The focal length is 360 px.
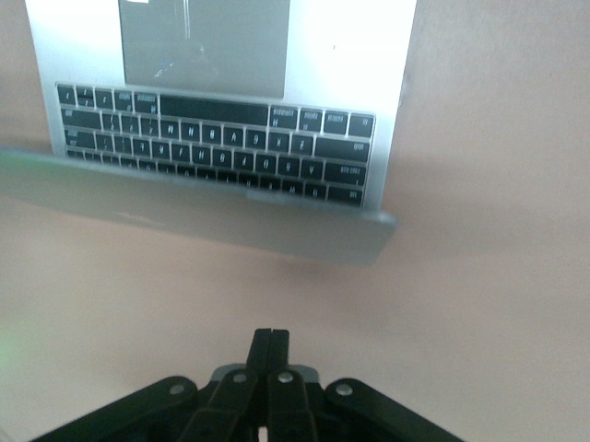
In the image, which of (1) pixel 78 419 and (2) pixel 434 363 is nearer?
(1) pixel 78 419

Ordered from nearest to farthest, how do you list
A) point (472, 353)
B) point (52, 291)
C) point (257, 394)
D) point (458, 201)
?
1. point (257, 394)
2. point (458, 201)
3. point (472, 353)
4. point (52, 291)

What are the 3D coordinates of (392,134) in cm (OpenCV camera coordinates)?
(7.0, -6.4, 26.1)

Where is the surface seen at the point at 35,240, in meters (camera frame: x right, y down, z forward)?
(-0.275, 0.019, 0.371)

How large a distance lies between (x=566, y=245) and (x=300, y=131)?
218 millimetres

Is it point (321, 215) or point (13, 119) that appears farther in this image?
point (13, 119)

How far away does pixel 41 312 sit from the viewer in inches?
15.87

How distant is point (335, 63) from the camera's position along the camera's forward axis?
0.826 ft

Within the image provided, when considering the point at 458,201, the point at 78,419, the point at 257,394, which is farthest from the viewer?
the point at 458,201

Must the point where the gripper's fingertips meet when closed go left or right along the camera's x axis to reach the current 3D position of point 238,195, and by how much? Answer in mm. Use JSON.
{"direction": "left", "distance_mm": 39}

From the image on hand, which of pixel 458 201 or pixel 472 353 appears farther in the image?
pixel 472 353

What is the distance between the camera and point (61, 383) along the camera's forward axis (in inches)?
17.23

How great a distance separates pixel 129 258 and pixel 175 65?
190 mm

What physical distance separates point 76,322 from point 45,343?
0.063 m

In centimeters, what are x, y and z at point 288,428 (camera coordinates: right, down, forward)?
(-0.2, 5.1, 8.7)

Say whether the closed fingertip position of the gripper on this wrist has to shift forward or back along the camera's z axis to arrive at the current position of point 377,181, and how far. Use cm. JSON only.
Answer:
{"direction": "forward", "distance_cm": 11.0}

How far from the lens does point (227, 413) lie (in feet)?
0.306

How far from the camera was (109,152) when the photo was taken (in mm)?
312

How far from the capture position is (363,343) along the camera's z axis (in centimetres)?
33.2

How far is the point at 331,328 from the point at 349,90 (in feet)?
0.688

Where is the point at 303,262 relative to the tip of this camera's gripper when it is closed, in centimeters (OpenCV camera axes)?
(1.6, -2.4, 15.2)

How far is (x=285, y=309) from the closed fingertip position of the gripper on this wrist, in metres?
0.175

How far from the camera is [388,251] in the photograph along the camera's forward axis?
29.8 centimetres

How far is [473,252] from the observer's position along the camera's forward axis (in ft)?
0.929

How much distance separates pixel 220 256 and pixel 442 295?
198mm

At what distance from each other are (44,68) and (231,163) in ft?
0.599

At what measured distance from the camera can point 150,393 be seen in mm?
108
